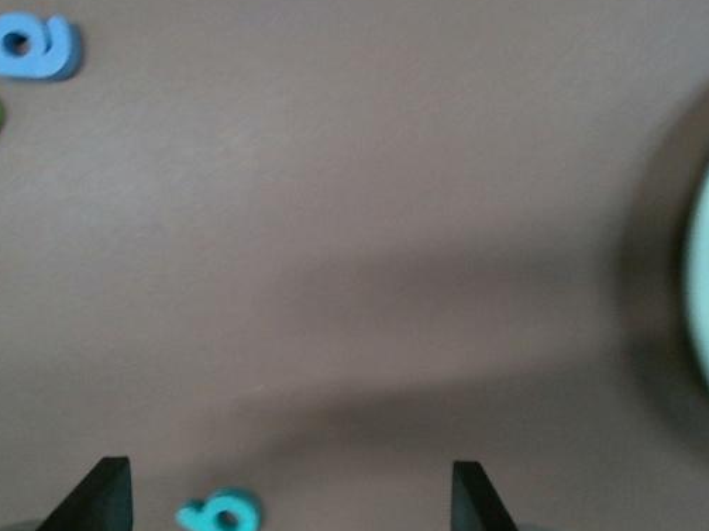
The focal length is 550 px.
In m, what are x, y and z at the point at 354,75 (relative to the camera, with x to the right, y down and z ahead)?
(0.000, -0.076, 0.220)

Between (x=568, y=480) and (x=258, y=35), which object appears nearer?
(x=258, y=35)

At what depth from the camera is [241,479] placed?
0.238m

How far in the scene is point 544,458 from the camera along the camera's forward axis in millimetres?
238

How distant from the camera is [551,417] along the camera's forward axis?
236 millimetres

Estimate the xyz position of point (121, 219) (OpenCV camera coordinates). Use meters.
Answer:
(-0.098, -0.019, 0.224)

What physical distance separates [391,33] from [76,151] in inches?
5.40

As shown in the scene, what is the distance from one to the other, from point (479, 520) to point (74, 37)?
0.730 ft

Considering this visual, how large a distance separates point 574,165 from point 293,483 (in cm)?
18.0

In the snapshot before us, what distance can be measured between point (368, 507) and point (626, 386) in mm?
123

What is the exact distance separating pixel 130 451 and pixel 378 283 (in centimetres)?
13.3

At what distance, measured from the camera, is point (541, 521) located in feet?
0.791

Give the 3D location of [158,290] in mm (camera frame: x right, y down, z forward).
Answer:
(-83, 11, 228)

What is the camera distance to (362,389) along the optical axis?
0.767 ft

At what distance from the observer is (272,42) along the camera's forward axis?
218 millimetres

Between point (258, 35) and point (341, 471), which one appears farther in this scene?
point (341, 471)

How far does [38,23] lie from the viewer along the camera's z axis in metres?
0.207

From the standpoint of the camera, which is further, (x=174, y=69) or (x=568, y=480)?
(x=568, y=480)

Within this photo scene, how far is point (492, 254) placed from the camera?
0.748 ft

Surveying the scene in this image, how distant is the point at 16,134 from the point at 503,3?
20.5 centimetres

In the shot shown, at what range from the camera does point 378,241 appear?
8.94 inches
